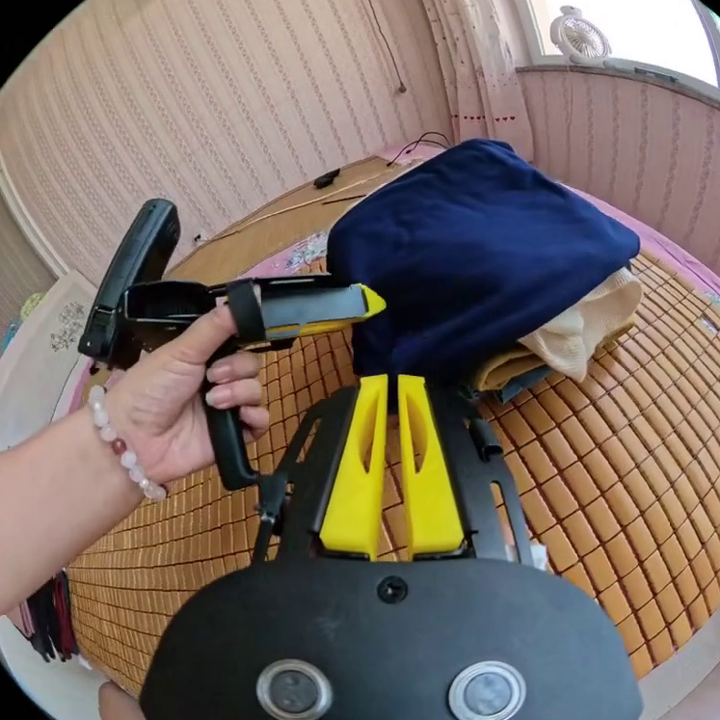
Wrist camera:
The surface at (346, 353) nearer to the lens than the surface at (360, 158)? Yes
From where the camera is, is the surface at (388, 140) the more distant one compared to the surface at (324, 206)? Yes
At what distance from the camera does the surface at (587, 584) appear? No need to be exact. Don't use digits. Twelve centimetres
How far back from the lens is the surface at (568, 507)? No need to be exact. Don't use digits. Sixteen centimetres
